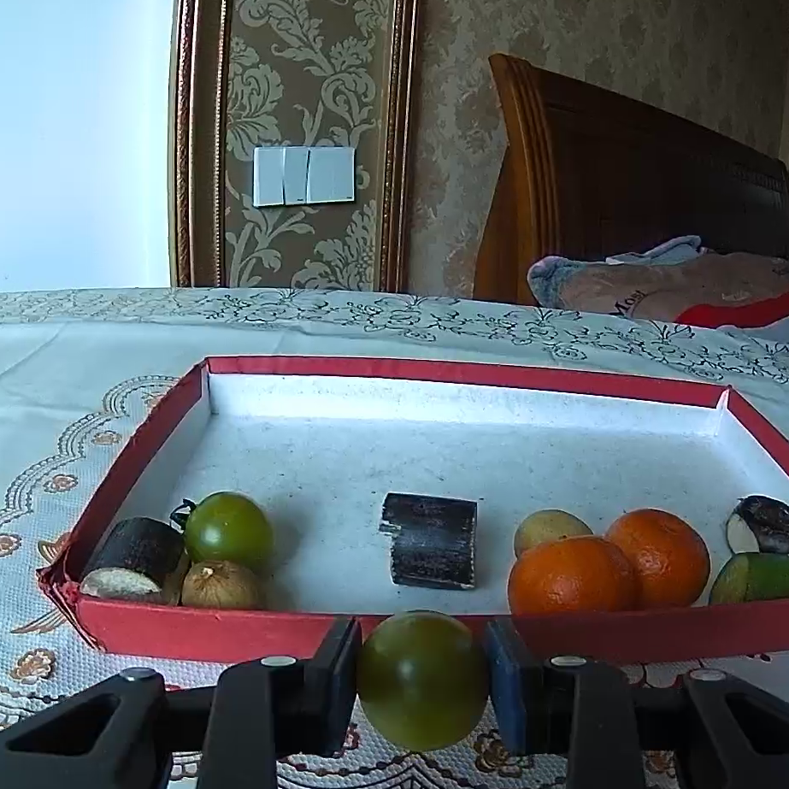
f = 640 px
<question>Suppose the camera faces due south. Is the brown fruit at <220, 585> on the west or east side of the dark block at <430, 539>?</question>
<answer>east</answer>
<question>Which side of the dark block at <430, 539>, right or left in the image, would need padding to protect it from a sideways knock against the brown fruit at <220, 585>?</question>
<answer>left</answer>
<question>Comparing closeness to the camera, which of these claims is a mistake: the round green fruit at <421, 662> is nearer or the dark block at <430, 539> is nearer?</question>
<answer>the dark block is nearer</answer>
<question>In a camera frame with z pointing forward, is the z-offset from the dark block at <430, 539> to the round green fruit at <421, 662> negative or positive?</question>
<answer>negative</answer>
